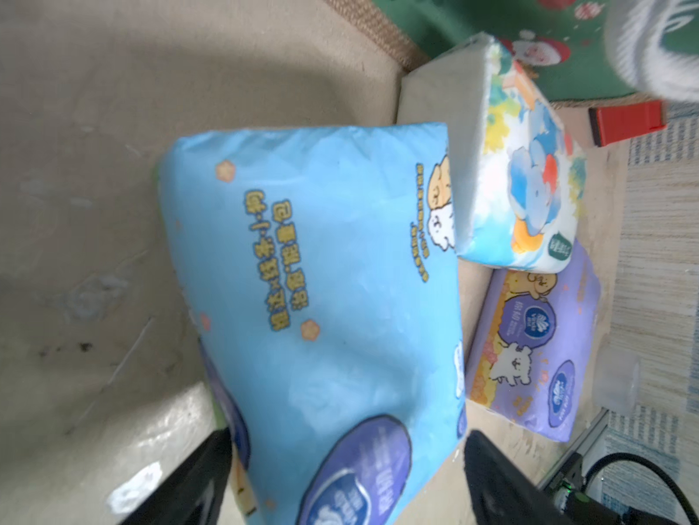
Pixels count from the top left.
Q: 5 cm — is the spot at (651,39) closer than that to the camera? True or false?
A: false
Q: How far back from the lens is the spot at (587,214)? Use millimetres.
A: 388 mm
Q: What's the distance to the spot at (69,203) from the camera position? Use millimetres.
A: 89 mm
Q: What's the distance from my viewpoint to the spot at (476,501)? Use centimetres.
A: 8.6 cm
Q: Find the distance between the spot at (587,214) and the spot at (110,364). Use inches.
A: 19.7 in
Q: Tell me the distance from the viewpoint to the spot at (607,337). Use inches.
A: 21.3 in
